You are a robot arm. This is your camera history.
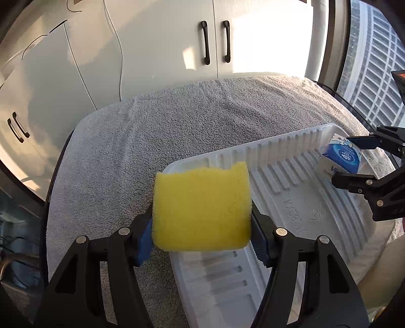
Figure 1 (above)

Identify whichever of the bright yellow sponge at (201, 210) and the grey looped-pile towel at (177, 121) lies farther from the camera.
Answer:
the grey looped-pile towel
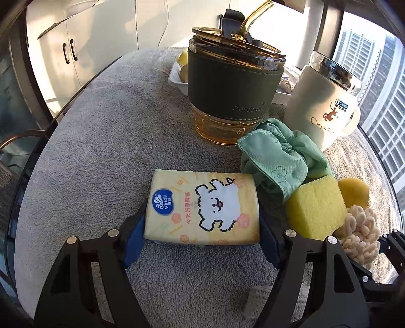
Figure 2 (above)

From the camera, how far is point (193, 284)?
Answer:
8.7 cm
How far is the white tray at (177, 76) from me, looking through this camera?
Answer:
22.4 cm
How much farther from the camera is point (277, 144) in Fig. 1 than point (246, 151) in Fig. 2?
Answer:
6.0 cm
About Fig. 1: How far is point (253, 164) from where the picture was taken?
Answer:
17.1 cm
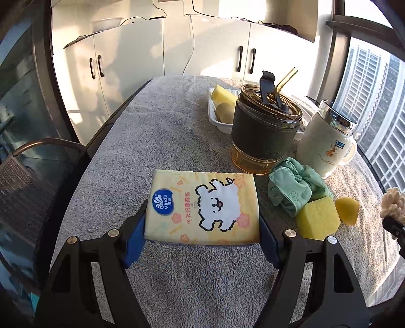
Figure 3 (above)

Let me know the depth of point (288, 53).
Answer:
53.5 cm
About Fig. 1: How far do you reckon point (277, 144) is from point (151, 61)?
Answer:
36.5 cm
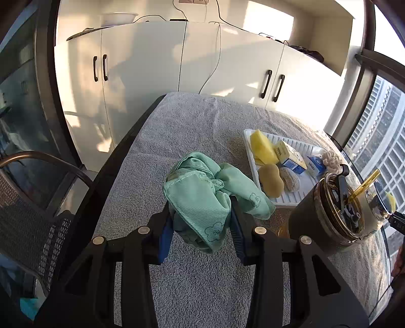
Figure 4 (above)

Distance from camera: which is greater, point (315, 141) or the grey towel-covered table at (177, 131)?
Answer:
point (315, 141)
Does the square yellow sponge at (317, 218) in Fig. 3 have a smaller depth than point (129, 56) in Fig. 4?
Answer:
yes
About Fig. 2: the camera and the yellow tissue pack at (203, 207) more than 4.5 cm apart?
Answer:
yes
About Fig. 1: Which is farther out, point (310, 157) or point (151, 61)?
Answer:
point (151, 61)
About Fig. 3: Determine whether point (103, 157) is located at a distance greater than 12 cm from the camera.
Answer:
yes
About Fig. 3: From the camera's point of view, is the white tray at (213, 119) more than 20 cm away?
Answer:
yes
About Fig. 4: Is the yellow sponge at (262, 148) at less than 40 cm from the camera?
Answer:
yes
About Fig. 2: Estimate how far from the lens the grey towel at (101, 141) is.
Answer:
16.2 cm
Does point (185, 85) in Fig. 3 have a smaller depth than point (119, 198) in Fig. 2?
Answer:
no
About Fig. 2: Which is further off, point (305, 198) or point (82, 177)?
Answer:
point (82, 177)
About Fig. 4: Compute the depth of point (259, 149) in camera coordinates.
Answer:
26.7 cm
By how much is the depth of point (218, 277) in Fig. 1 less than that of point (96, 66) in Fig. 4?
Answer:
39.6 cm
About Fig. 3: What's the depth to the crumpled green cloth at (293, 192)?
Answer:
15.7 cm
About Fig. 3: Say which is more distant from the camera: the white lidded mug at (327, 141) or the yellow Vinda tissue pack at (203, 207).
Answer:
the white lidded mug
